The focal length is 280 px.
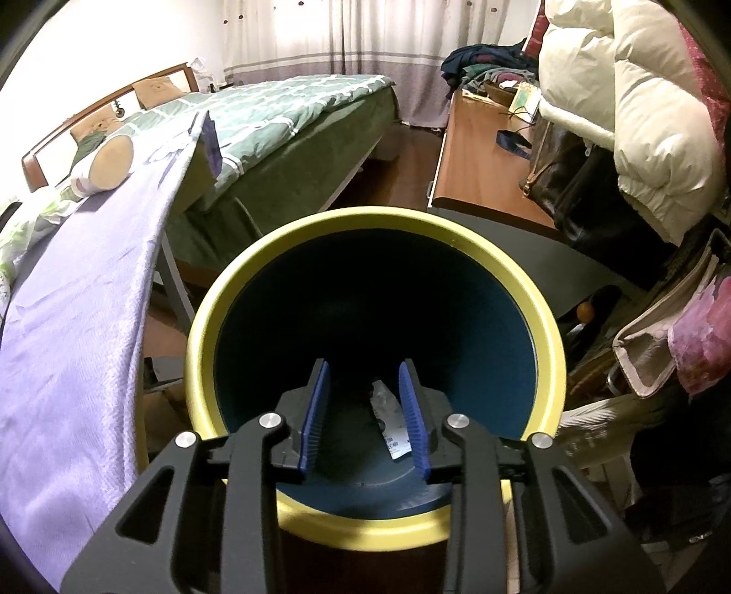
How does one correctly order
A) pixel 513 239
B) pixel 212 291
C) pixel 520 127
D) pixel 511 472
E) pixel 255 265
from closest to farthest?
1. pixel 511 472
2. pixel 212 291
3. pixel 255 265
4. pixel 513 239
5. pixel 520 127

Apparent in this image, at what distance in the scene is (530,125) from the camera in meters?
0.968

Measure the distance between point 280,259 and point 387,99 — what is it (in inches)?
73.08

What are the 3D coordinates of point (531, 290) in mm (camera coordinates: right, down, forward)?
(117, -6, 171)

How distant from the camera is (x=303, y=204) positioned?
898 mm

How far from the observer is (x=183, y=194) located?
0.448 metres

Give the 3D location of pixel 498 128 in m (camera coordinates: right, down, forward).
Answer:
(0.522, -0.655, 0.842)

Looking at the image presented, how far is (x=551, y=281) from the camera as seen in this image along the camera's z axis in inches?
20.15

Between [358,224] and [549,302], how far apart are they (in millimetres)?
556

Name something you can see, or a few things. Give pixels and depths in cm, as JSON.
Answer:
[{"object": "yellow-rimmed blue bin", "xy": [375, 217], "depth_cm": 22.5}, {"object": "crumpled wrapper", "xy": [389, 421], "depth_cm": 33.8}]

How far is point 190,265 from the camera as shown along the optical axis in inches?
28.31

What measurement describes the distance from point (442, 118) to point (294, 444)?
2869 millimetres

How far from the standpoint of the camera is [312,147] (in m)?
0.869

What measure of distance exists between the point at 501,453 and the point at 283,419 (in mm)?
68

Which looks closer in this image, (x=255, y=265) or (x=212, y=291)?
(x=212, y=291)

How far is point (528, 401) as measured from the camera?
143 mm

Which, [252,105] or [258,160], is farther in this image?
[252,105]

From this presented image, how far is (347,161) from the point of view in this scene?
115.2 centimetres
